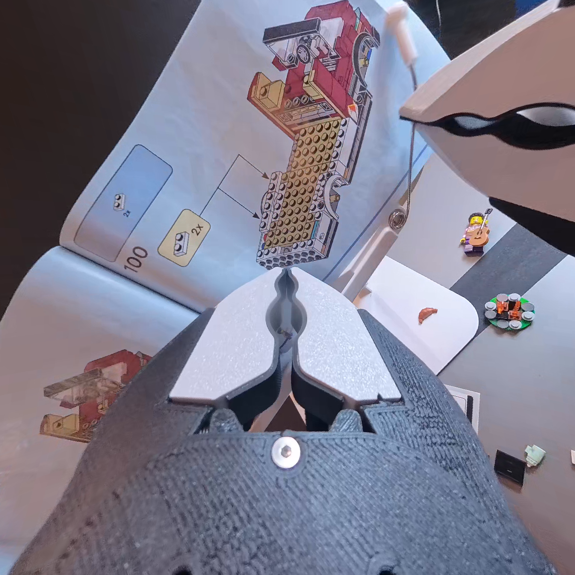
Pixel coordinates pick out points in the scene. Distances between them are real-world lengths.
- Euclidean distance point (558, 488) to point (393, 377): 0.212 meters.
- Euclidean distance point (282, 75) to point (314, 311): 0.110 meters.
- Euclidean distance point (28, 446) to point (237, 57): 0.208 meters.
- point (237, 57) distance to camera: 0.105 meters.
